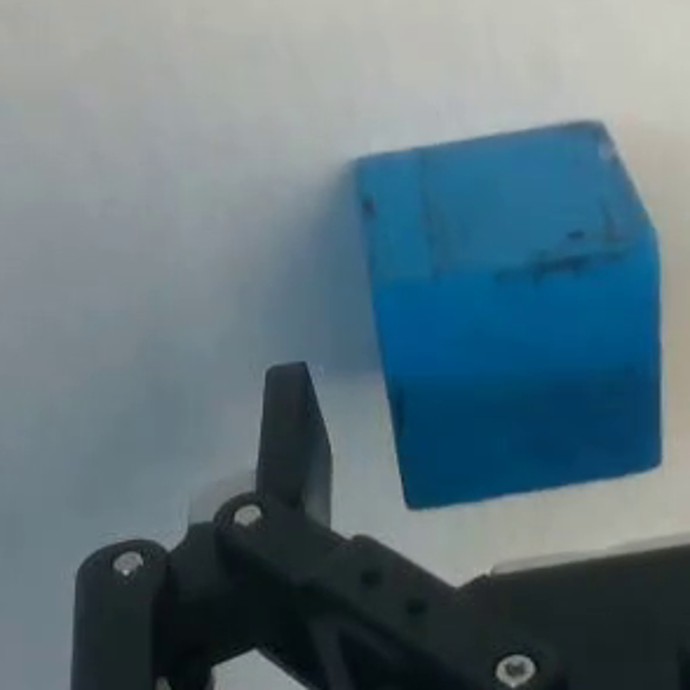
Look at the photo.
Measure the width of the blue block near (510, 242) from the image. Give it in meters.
I'd estimate 0.045 m.
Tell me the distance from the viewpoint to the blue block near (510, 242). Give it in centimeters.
23.4 cm, roughly.
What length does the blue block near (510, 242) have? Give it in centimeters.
Estimated 6.9 cm.
